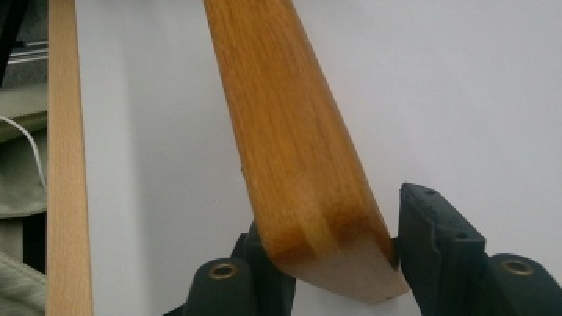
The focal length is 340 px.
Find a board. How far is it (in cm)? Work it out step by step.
Position in the image: (293, 133)
Endpoints: (243, 171), (346, 130)
Size in pixels = √((346 − 243)² + (171 − 130)²) = 111 px
True size ≈ 2.3 cm
Depth = focal length × true size / size in pixels = 340 × 2.3 / 111 = 7.0 cm
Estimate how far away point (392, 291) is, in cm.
13.2
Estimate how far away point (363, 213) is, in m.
0.063
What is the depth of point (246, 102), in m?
0.073
